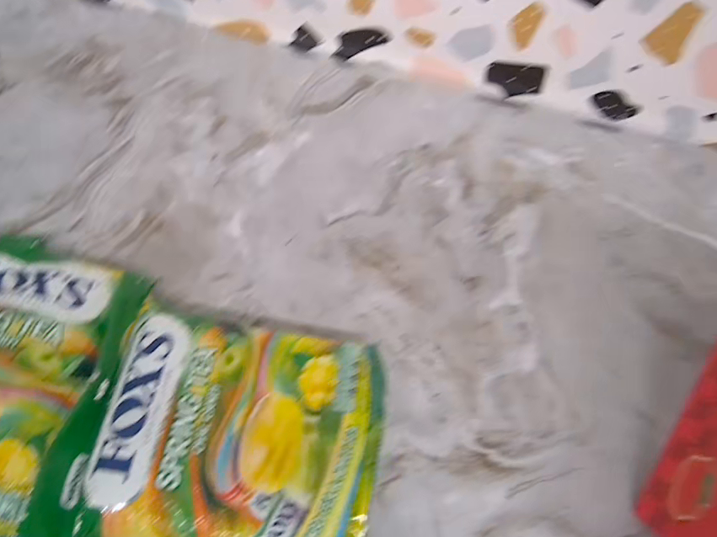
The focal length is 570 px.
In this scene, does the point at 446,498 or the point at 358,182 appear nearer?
the point at 446,498

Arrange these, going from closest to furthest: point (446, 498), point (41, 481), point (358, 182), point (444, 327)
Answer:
point (41, 481), point (446, 498), point (444, 327), point (358, 182)

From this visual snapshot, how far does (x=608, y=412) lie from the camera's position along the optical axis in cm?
38.3

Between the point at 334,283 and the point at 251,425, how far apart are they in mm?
123

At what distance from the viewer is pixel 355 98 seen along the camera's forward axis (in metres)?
0.489

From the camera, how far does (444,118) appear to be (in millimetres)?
500

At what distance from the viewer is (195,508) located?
26.2cm

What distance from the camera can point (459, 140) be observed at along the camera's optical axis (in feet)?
1.609

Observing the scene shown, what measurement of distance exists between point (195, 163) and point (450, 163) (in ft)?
0.669

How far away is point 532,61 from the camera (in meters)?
0.538

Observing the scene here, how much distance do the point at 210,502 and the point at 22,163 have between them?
0.265 metres

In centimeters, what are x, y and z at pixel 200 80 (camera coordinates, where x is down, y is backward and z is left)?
(-14.4, -46.0, 13.1)

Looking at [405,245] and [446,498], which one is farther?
[405,245]

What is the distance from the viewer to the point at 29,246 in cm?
32.8

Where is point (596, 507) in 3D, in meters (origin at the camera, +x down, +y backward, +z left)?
(0.134, -0.347, -0.140)

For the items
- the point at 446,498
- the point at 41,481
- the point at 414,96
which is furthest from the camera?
the point at 414,96

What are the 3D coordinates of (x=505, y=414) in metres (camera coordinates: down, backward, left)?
(0.087, -0.365, -0.091)

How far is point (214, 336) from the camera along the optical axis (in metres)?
0.312

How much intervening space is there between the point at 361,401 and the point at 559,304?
0.183 metres

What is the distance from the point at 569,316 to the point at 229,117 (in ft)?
0.958

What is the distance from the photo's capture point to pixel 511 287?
0.419 m

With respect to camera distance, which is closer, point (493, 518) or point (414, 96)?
point (493, 518)

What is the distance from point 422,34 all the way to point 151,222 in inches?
11.71
